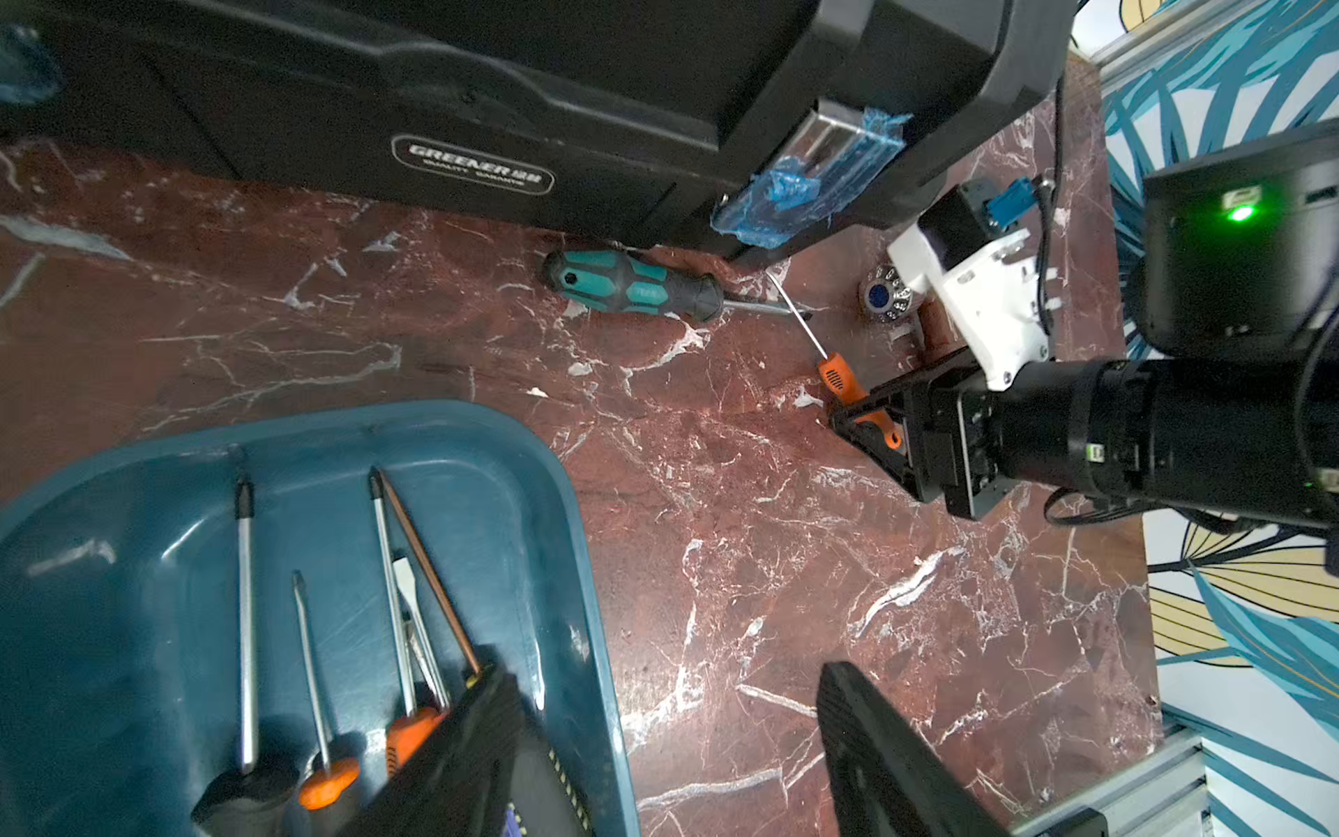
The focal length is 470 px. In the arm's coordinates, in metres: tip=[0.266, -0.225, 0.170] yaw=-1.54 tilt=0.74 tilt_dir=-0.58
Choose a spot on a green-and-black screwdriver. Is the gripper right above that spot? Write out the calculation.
Green-and-black screwdriver: at (639, 287)
Where the gripper would land: (527, 563)
Error right in the image ≈ 0.048 m
Error up in the image ≈ 0.130 m
Image right, in the arm's axes = (cos(yaw), sin(yaw)) = (cos(-1.54), sin(-1.54)) = (0.031, -1.000)
Image up, in the arm's axes = (-sin(yaw), cos(yaw)) = (1.000, 0.031)
Move = error right × image right + error up × image up = 0.048 × (0.031, -1.000) + 0.130 × (1.000, 0.031) = (0.131, -0.044) m
Target = tip + move = (0.266, -0.225) + (0.131, -0.044) = (0.397, -0.269) m
Length of the move = √(0.131² + (-0.044)²) = 0.138 m
Lined up (within 0.02 m)? 0.138 ≥ 0.02, so no
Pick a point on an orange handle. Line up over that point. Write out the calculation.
Orange handle: at (837, 376)
Where the gripper would land: (527, 563)
Error right in the image ≈ 0.204 m
Error up in the image ≈ 0.101 m
Image right, in the arm's axes = (cos(yaw), sin(yaw)) = (cos(-1.54), sin(-1.54)) = (0.031, -1.000)
Image up, in the arm's axes = (-sin(yaw), cos(yaw)) = (1.000, 0.031)
Move = error right × image right + error up × image up = 0.204 × (0.031, -1.000) + 0.101 × (1.000, 0.031) = (0.107, -0.201) m
Target = tip + move = (0.266, -0.225) + (0.107, -0.201) = (0.373, -0.426) m
Length of the move = √(0.107² + (-0.201)²) = 0.228 m
Lined up before moving (within 0.02 m)? 0.228 ≥ 0.02, so no
